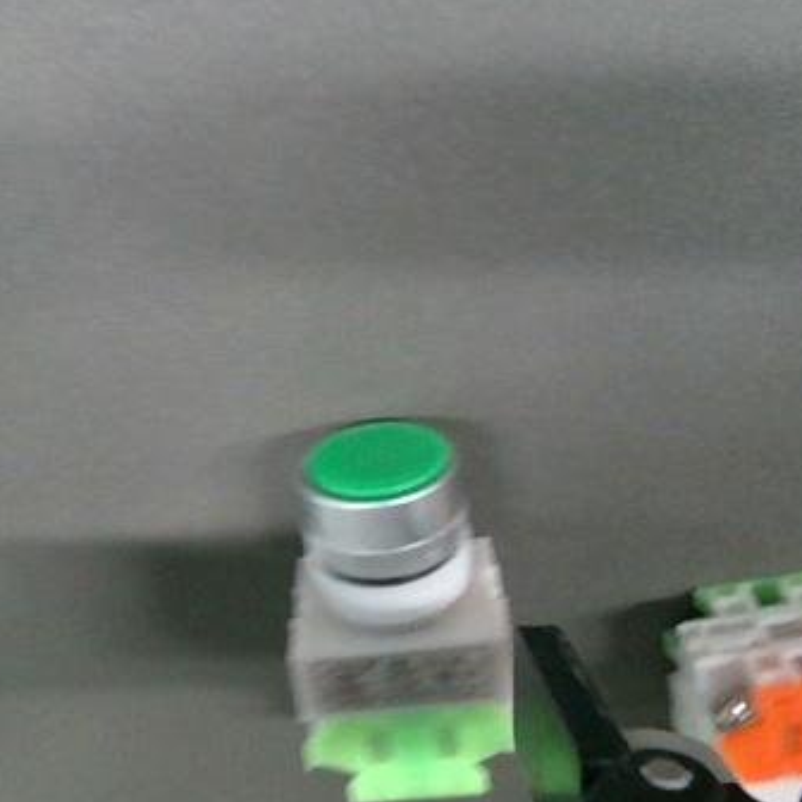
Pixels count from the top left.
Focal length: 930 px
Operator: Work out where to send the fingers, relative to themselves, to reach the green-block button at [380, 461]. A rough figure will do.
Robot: 0.02 metres right, then 0.04 metres up, then 0.01 metres back.
